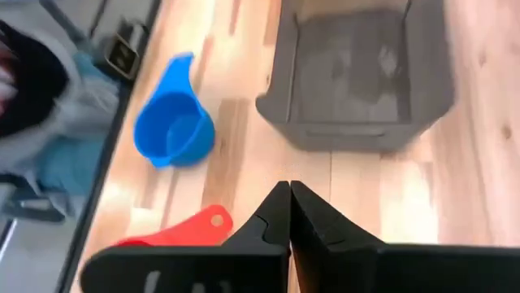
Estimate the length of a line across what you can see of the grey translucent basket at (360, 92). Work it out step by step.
True span ≈ 18.0 cm
Edge pixels: (272, 75), (451, 75)
Apparent span = 451 - 272 = 179 px
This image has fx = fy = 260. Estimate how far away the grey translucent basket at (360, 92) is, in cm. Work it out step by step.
Distance from the camera = focal length · true span / apparent span = 260 · 18.0 / 179 = 26.1 cm
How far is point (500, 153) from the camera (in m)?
0.216
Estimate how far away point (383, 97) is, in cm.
26.1
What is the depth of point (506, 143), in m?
0.217
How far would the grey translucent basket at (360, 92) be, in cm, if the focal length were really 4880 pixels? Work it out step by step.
Distance from the camera = focal length · true span / apparent span = 4880 · 18.0 / 179 = 490.7 cm
